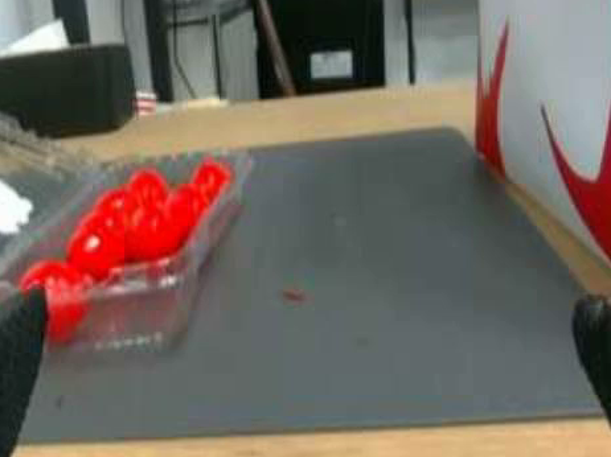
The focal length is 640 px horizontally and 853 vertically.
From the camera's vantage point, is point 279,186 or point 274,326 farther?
point 279,186

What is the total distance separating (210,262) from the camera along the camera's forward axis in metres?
0.371

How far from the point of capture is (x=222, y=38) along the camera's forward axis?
207.9 cm

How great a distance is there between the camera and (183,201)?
35.7cm

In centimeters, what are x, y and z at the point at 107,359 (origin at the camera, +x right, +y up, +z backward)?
(-8.9, -4.4, -28.1)

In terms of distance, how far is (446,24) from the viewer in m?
2.774

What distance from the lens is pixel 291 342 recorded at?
11.23 inches

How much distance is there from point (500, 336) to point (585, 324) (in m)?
0.156

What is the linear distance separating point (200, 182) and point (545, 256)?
21.6 cm

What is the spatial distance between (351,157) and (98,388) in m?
0.321

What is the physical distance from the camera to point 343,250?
37.0cm

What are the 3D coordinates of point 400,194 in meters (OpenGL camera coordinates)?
(0.063, 0.017, -0.446)

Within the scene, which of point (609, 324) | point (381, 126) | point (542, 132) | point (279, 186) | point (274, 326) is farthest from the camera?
point (381, 126)

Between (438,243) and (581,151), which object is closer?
(581,151)

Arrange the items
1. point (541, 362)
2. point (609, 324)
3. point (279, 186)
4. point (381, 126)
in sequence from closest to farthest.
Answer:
point (609, 324) → point (541, 362) → point (279, 186) → point (381, 126)

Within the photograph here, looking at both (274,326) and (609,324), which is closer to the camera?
(609,324)

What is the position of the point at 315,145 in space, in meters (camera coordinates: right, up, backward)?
(0.008, 0.056, -0.596)

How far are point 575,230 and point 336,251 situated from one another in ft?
0.401

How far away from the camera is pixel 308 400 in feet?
0.807

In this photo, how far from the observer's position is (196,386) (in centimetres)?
26.0

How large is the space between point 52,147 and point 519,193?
1.038 ft

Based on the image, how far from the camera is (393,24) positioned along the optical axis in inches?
109.86

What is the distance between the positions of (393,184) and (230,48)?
1.819 meters
